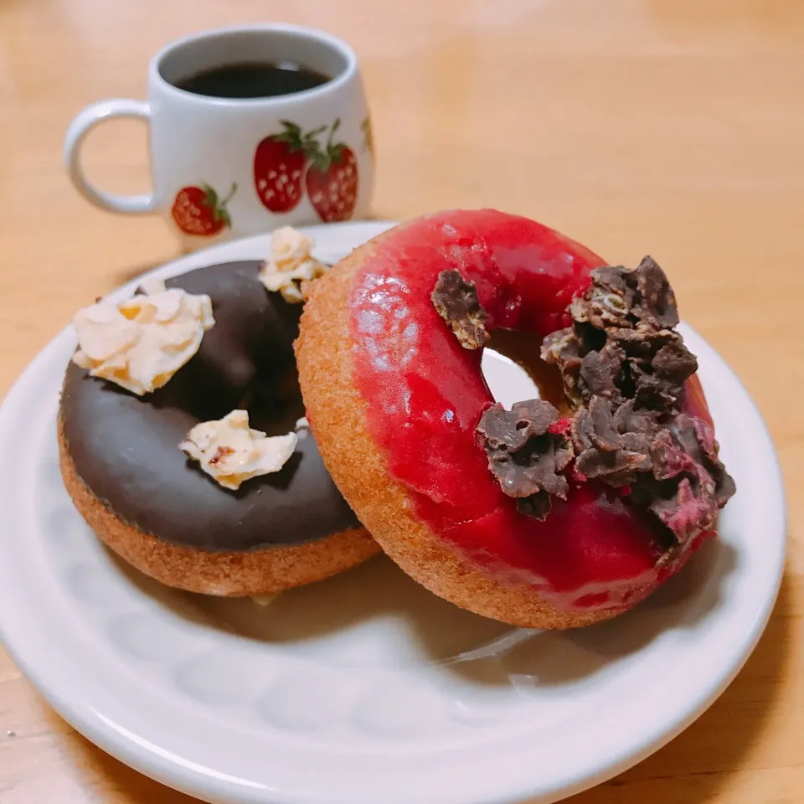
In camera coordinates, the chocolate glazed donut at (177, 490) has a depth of 25.3 cm.
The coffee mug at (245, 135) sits 32.5 cm from the camera.
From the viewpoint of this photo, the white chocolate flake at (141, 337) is 27.0 cm away.
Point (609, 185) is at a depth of 42.4 cm.
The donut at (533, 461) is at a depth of 23.1 cm.
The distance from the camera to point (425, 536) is 23.6 cm.
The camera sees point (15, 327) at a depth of 34.2 cm.
